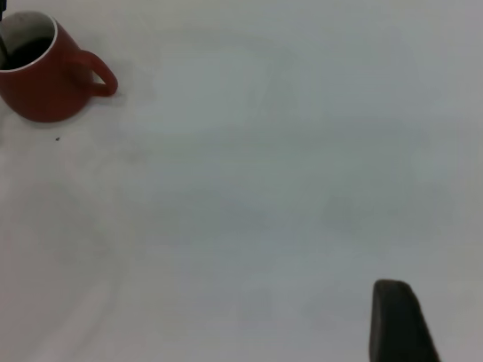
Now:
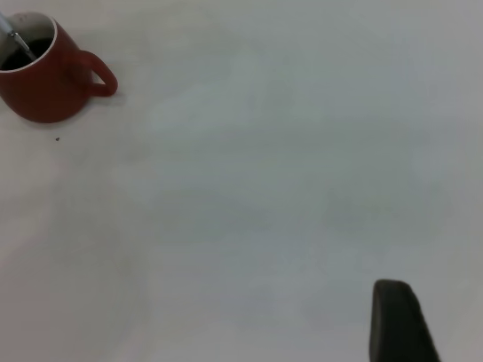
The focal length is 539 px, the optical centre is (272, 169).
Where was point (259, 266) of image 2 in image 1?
[259, 266]
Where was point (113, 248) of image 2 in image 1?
[113, 248]
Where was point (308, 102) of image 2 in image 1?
[308, 102]
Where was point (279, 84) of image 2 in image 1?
[279, 84]
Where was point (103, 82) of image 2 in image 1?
[103, 82]
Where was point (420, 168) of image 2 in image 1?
[420, 168]
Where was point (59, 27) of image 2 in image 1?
[59, 27]
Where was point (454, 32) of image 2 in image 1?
[454, 32]
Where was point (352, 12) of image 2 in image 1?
[352, 13]
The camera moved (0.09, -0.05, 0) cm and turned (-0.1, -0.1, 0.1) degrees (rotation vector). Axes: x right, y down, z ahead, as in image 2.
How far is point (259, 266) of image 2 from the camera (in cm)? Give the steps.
Match in image 1: (259, 266)
Lens distortion: small
With the camera's turn undone = (259, 266) rotated by (0.1, 0.1, -0.1) degrees = (260, 265)
Shift in x = 260 − 259 = 1 px, too small to triangulate
Estimated depth ≈ 49.2 cm
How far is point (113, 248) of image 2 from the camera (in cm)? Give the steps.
Match in image 1: (113, 248)
Lens distortion: small
With the camera's turn undone = (113, 248) rotated by (0.1, 0.1, -0.1) degrees = (114, 247)
Shift in x = 114 − 113 = 1 px, too small to triangulate
Estimated depth ≈ 51.0 cm
